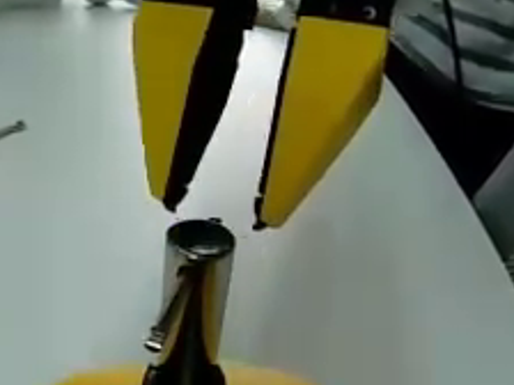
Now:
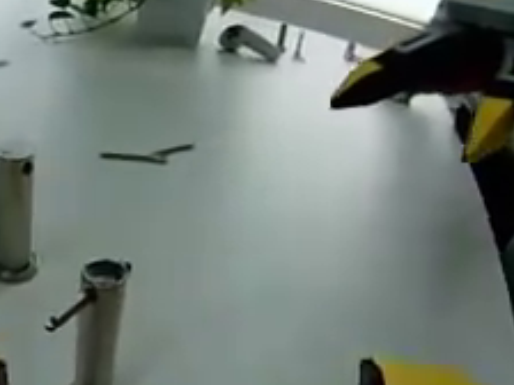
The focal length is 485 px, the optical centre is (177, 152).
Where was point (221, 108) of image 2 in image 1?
[76, 69]
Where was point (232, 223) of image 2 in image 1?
[70, 238]
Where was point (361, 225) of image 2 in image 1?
hidden
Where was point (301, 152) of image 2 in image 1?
hidden
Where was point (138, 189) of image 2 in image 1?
out of view
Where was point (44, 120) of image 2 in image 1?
out of view
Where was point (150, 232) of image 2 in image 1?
out of view
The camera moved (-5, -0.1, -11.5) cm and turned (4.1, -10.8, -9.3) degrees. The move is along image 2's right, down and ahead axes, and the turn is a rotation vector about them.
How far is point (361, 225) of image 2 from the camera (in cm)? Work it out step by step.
Match in image 1: hidden, so can't triangulate
Estimated depth ~ 34.0 cm
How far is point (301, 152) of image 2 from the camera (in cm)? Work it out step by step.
Match in image 1: hidden, so can't triangulate
Estimated depth ~ 46.5 cm
